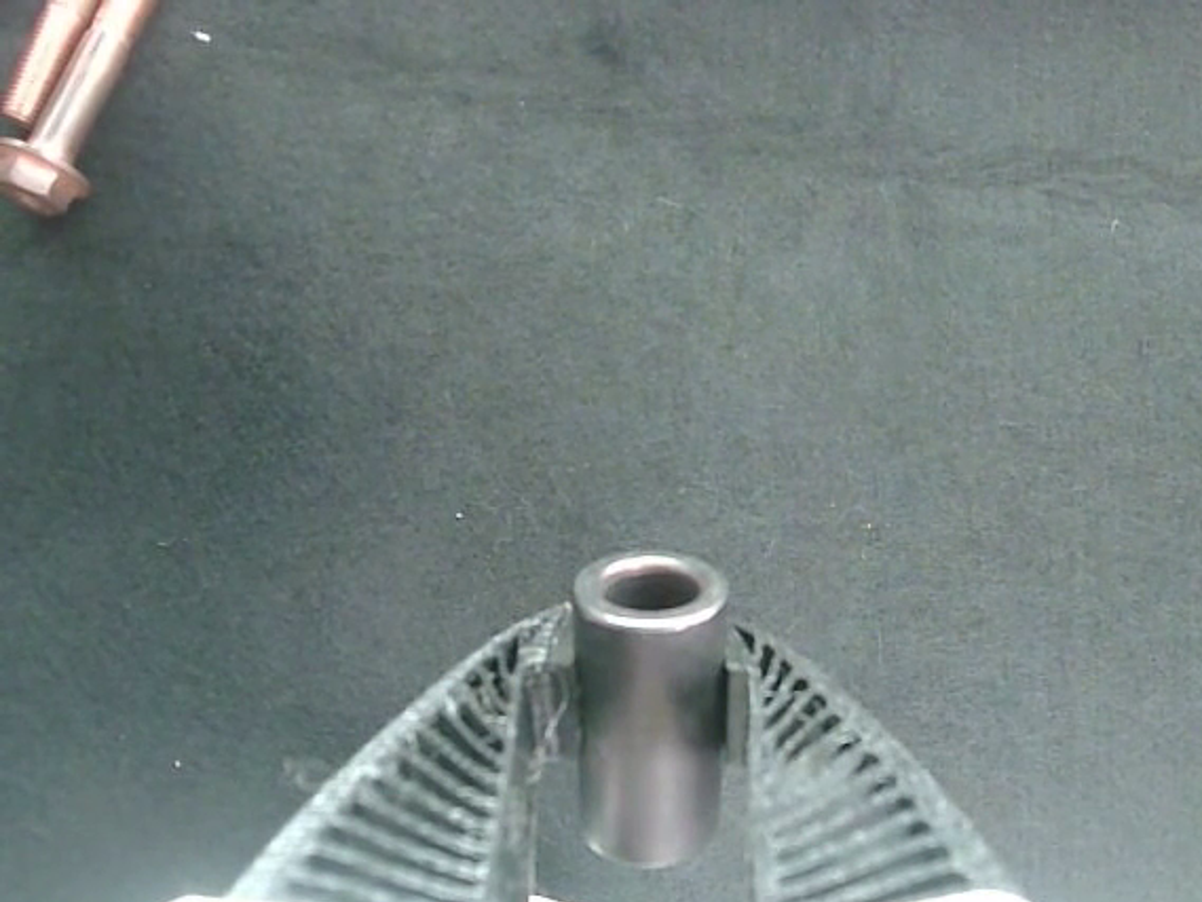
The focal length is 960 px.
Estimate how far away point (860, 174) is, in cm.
26.9
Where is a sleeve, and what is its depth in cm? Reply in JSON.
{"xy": [649, 740], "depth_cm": 12.1}
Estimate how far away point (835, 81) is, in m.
0.272
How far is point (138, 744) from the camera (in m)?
0.224
